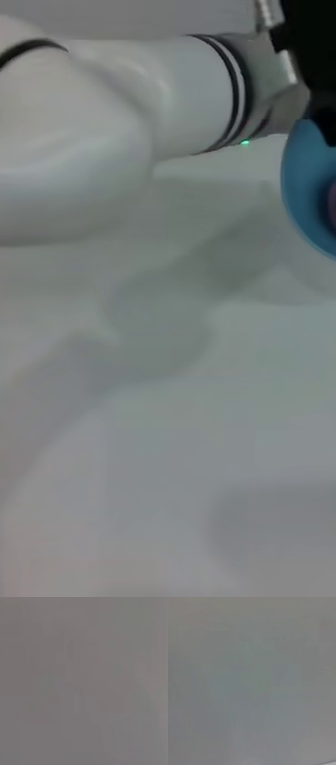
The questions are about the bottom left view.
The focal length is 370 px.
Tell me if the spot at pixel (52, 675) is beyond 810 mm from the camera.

No.

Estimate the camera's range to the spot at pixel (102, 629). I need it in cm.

Estimated at 40.1 cm.

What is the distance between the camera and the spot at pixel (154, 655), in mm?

Depth: 471 mm.

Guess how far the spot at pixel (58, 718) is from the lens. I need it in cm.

Depth: 34.4 cm.

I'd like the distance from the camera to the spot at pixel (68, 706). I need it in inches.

Roughly 14.0 in.

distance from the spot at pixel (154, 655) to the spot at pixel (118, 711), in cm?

~10.7 cm

